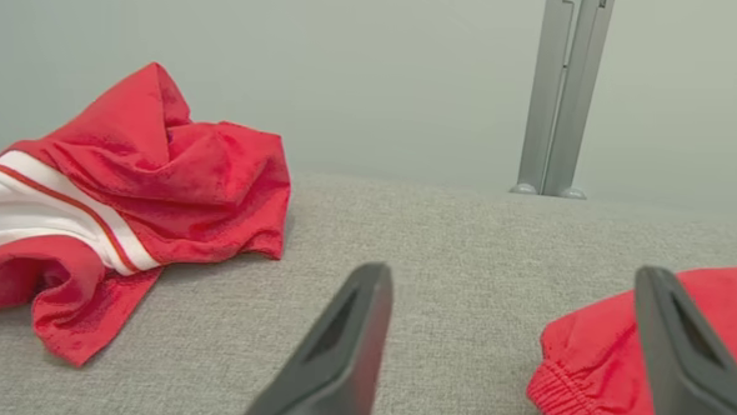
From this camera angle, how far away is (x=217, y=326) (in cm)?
30.3

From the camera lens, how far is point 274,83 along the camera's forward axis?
2.518 feet

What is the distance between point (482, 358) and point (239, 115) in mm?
580

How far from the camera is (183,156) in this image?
0.330 meters

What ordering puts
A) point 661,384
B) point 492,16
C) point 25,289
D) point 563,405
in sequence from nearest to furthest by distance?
point 661,384
point 563,405
point 25,289
point 492,16

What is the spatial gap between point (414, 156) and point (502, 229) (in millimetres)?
395

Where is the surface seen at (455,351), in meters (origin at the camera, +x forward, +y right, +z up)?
(0.284, 0.041, -0.068)

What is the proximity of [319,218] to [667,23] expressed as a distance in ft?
1.659

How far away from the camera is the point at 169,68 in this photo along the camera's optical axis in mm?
777

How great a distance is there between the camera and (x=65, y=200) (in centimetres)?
33.2

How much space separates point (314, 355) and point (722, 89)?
758mm

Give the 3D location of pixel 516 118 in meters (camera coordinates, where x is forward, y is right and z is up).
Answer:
(0.742, 0.183, 0.112)

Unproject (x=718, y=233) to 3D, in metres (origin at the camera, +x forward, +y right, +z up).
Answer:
(0.404, 0.253, -0.017)

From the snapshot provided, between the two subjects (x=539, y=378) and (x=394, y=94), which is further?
(x=394, y=94)

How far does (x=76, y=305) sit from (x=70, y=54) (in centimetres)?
58.3

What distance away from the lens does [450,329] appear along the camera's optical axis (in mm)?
298

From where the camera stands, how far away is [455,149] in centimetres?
77.1

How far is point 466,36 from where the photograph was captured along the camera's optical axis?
2.324ft

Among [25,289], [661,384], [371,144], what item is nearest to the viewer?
[661,384]

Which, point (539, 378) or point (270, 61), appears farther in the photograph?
point (270, 61)

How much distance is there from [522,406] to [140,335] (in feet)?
0.576

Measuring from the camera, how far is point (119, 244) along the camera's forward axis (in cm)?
32.9
